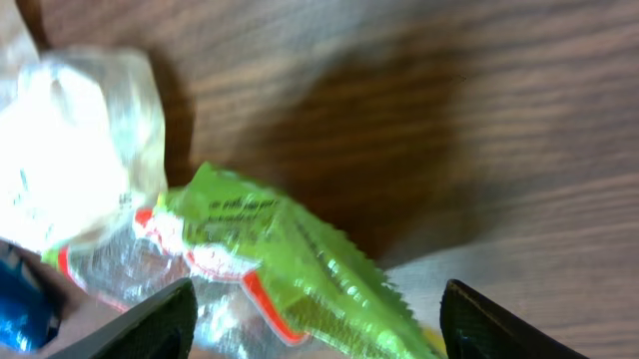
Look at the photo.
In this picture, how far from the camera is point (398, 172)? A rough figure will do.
0.14 metres.
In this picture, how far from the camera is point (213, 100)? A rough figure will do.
0.14 metres.
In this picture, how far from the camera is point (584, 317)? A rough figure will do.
0.16 metres.
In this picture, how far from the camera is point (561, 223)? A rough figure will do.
0.14 metres.
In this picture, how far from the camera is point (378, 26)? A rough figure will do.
0.12 metres.
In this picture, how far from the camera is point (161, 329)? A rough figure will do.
0.08 metres.
